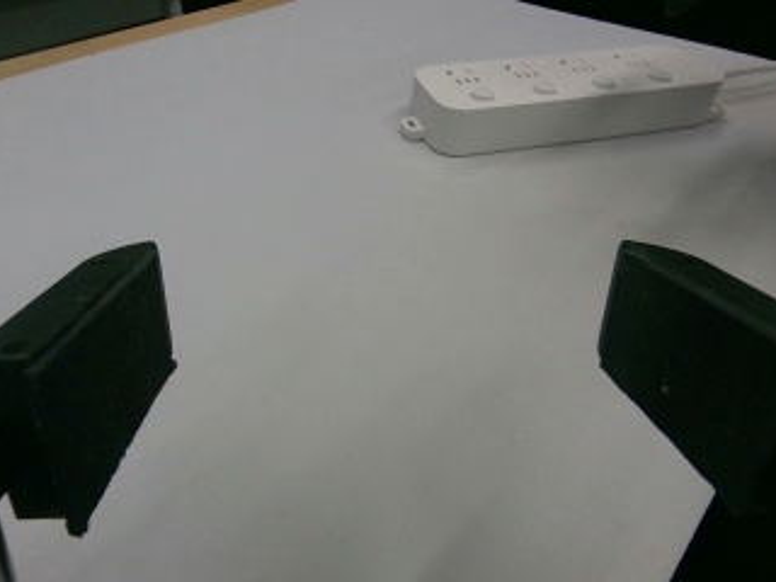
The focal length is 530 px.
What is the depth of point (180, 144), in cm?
33.4
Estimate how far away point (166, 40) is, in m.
0.466
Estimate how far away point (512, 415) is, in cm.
19.0
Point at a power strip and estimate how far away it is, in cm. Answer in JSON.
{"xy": [493, 105], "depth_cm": 30.7}
